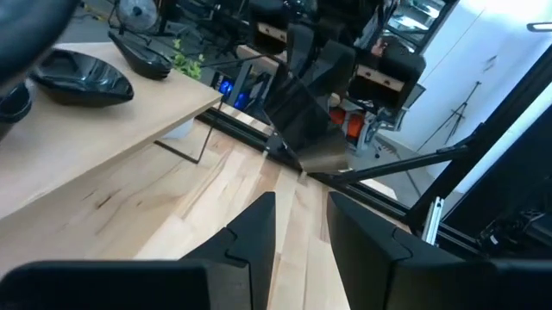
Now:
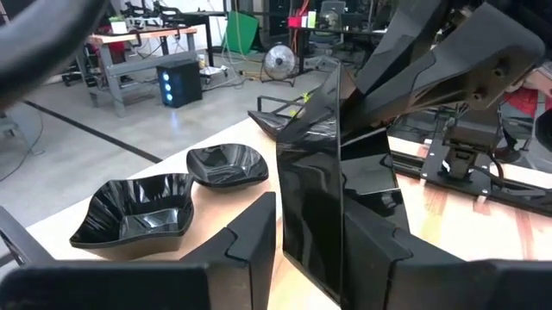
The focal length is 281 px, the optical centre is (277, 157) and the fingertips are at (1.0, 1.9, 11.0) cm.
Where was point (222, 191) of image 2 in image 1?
[66, 101]
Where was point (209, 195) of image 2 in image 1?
[46, 100]
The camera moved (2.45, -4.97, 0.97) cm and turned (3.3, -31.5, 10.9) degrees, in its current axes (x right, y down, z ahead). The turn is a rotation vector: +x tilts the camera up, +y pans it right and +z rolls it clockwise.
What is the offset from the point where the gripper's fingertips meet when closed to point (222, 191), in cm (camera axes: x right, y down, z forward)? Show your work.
In image 1: (66, 101)
Lens distortion: small
With the camera's turn undone = (66, 101) rotated by (-3.3, 31.5, -10.9) degrees = (247, 147)
Disparity in y = 147 - 191 = -44 px
Pixels from centre = 147 - 157 = -10 px
Depth = (focal length * move down - pixels from centre * move ahead) / disparity = (281 * (-4.97) - (-10) * 0.97) / (-44) = (-1396.57 - (-9.7)) / (-44) = -1386.87 / (-44) = 31.5 cm
Right of the camera = (x - centre x) * depth / focal length = (222 - 277) * 31.5 / 281 = -6.2 cm
Down from the camera = (y - centre y) * depth / focal length = (191 - 157) * 31.5 / 281 = 3.8 cm
From the fingertips = (right, down, depth) - fingertips = (-6.2, 3.8, 31.5) - (1.0, 1.9, 11.0) = (-7.2, 1.9, 20.5) cm
Between the fingers? no
